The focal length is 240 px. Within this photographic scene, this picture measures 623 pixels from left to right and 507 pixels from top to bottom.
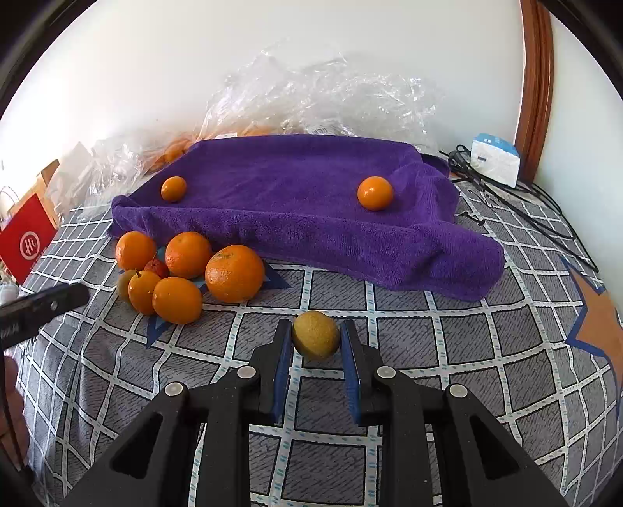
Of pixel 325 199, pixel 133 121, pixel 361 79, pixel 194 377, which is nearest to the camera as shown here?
pixel 194 377

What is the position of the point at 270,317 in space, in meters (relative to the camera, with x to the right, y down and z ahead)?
(-0.029, 0.033, 0.148)

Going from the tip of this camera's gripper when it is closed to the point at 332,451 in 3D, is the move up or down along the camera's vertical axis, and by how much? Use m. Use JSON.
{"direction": "down", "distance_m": 0.053}

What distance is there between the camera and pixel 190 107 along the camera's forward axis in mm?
396

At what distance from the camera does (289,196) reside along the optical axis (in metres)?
0.24

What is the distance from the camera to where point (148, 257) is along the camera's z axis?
168mm

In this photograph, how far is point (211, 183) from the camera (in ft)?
0.92

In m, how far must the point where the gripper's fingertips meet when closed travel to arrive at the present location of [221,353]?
0.06

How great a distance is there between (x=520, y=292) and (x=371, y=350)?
0.466 ft

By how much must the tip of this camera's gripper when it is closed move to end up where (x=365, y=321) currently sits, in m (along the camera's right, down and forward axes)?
(0.029, -0.003, 0.013)

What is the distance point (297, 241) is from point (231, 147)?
0.840ft

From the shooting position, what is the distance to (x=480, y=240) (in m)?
0.13

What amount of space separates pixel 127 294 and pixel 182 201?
150 mm

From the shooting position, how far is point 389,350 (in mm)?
128

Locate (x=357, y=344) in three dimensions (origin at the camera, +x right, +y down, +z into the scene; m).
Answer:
(0.017, 0.032, 0.093)

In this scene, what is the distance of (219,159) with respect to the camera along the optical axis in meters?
0.32

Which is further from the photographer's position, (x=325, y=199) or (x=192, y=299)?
(x=325, y=199)

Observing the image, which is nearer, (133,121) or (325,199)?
(325,199)

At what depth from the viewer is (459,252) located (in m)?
0.13

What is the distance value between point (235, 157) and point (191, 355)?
0.976 feet

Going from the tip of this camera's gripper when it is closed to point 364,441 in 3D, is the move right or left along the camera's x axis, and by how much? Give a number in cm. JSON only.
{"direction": "right", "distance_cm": 2.2}

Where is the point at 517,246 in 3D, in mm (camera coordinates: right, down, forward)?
(204, -20, 180)

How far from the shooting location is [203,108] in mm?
400

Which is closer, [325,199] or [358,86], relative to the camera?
[325,199]

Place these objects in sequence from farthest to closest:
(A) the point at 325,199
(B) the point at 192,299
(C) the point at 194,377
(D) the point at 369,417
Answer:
(A) the point at 325,199 → (B) the point at 192,299 → (C) the point at 194,377 → (D) the point at 369,417

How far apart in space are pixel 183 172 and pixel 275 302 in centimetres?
25.8

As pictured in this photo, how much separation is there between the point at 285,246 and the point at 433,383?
13.3cm
